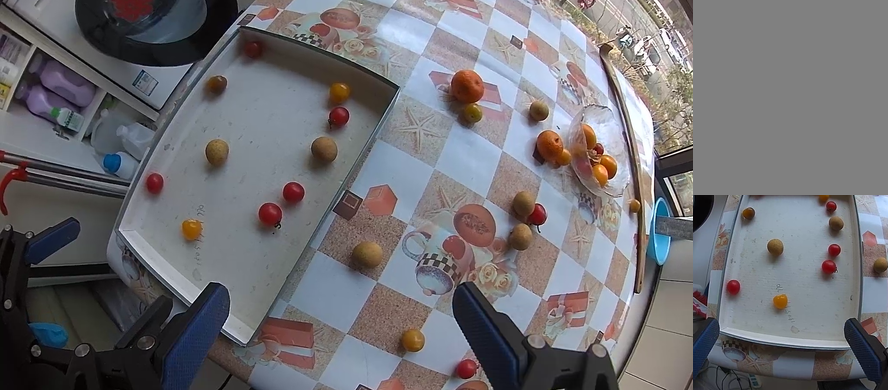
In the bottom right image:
1. Jaw opening for the longan at <775, 247>? Roughly is fine.
The estimated width of the longan at <775, 247> is 26 millimetres.
2. teleop here, will the yellow tomato at <780, 301> fit between the pads at 34 millimetres open?
yes
3. Depth reading at the white tray at <795, 338>? Roughly is fine.
From where the picture was taken, the white tray at <795, 338> is about 223 millimetres away.
